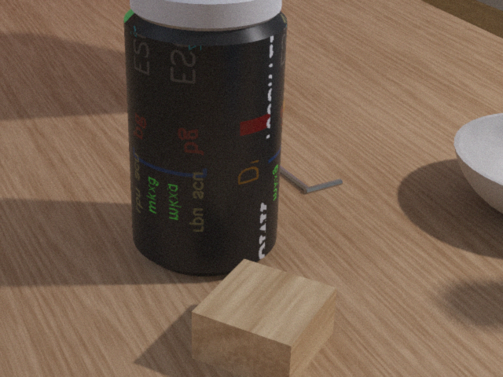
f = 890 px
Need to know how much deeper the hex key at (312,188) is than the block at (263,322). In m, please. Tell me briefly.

Something like 0.157 meters.

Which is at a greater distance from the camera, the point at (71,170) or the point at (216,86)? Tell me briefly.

Looks like the point at (71,170).

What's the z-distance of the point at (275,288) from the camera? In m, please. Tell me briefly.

It's about 0.410 meters away.

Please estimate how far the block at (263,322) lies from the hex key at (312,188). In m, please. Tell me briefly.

0.170 meters or so.

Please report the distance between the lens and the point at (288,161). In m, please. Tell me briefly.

Roughly 0.583 meters.

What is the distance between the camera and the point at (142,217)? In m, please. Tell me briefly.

Around 0.457 meters.

